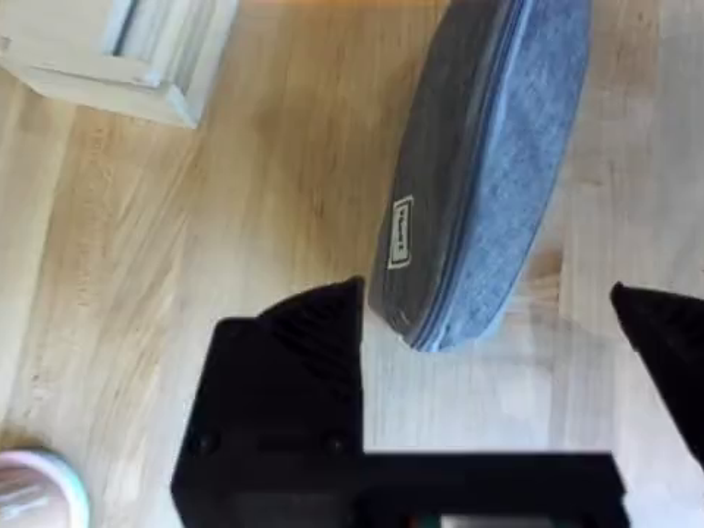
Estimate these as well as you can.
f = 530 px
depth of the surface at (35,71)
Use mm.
323 mm.
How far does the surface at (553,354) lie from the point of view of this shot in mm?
302 mm.
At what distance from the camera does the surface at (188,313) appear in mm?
331 mm.
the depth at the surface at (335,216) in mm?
332 mm.
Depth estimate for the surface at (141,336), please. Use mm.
332 mm.
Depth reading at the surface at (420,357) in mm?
311 mm.
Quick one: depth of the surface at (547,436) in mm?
295 mm.
